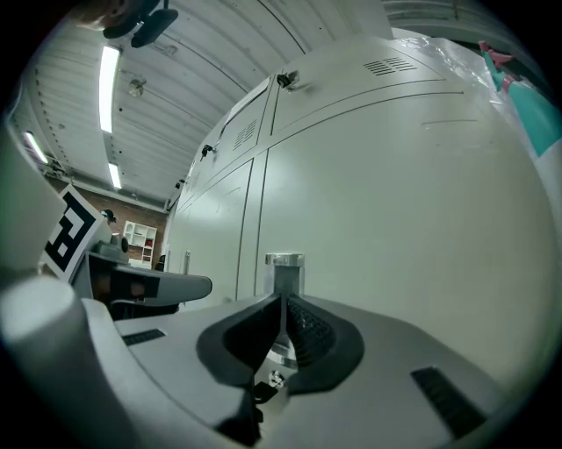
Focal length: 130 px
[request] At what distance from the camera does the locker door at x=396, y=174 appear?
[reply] It's about 3.0 inches away.
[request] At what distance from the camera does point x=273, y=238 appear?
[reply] It's about 5.1 inches away.
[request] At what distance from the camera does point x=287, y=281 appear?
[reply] It's about 4.5 inches away.
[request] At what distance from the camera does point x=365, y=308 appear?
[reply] It's about 2.7 inches away.
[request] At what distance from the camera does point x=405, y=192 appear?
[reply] It's about 2.8 inches away.
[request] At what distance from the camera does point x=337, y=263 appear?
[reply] It's about 3.5 inches away.
